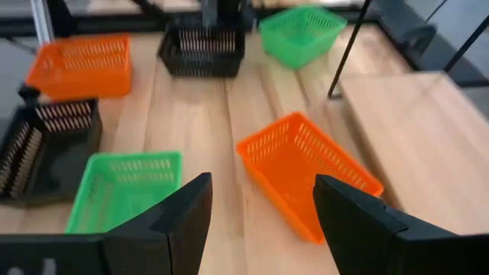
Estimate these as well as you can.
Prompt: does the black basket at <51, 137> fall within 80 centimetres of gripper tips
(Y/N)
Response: Y

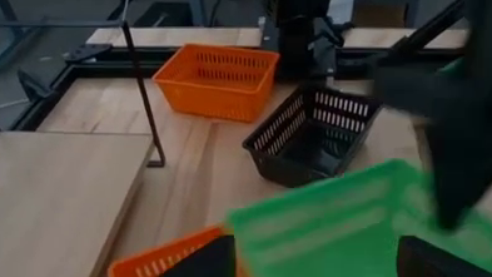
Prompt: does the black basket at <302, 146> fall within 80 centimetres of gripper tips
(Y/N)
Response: Y

